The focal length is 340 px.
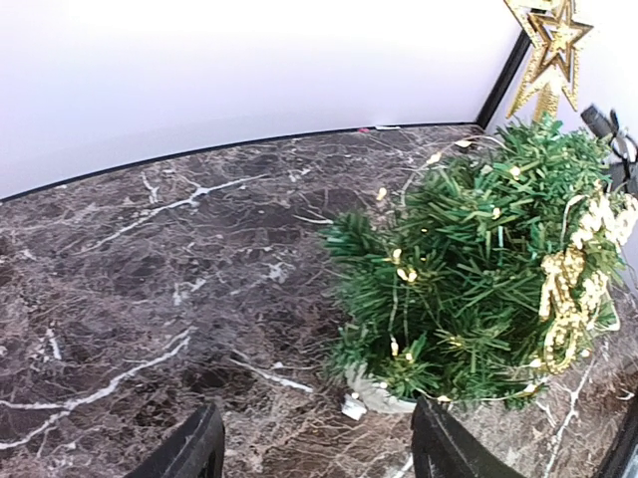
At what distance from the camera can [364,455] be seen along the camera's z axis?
0.905ft

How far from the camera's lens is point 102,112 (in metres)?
0.395

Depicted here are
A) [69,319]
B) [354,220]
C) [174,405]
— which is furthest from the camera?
[69,319]

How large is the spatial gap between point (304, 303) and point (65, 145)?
407 millimetres

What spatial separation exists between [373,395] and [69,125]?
19.86 inches

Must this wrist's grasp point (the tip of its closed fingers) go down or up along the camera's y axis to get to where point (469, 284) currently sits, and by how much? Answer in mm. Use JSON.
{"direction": "up", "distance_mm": 34}

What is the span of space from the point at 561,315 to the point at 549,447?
343 mm

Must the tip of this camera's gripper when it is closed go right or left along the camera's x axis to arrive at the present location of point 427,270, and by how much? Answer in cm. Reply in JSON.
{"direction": "right", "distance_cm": 5.3}

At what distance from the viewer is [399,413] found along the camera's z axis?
1.014 ft

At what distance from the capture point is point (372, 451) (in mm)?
280

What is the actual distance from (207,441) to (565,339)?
0.476 ft

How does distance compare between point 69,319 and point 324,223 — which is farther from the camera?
point 324,223

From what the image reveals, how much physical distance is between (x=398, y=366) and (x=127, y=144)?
18.98 inches

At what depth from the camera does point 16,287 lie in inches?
11.61

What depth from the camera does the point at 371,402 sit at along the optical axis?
291 mm

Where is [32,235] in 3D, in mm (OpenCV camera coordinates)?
(-361, -7, 342)

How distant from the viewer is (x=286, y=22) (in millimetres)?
434

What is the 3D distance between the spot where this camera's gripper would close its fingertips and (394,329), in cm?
10.4

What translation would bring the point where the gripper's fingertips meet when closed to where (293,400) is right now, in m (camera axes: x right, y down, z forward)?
(-0.019, 0.098, 0.209)

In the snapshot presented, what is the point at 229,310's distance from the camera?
349 millimetres

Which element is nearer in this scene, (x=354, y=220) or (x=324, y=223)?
(x=354, y=220)

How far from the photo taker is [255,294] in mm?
368

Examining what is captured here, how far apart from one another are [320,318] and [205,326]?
0.401 feet

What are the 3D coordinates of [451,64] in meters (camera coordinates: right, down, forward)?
(0.314, -0.394, 0.652)

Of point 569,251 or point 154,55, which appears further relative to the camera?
point 154,55

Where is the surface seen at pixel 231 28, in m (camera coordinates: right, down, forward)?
(-0.110, -0.295, 0.404)

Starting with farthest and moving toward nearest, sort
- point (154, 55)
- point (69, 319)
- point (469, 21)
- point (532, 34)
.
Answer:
point (469, 21), point (154, 55), point (69, 319), point (532, 34)
